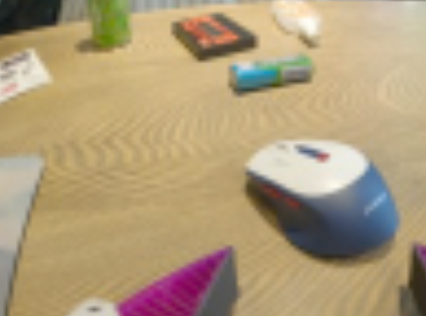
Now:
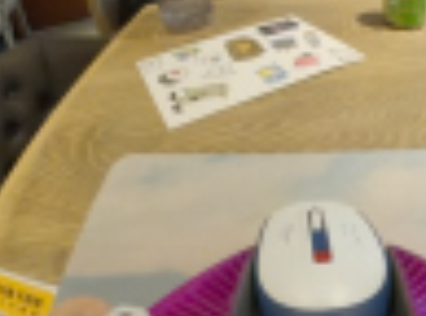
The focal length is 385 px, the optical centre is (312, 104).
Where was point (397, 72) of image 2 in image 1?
[64, 90]
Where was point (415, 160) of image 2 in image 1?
[18, 164]
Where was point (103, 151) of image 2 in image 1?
out of view
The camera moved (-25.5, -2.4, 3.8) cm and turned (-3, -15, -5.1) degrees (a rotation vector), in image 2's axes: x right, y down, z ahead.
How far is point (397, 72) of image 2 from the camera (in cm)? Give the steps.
In image 1: (64, 90)
Lens distortion: too large to triangulate
Depth: about 38.1 cm
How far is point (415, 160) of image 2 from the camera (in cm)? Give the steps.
In image 1: (18, 164)
Lens distortion: too large to triangulate
Depth: about 27.2 cm
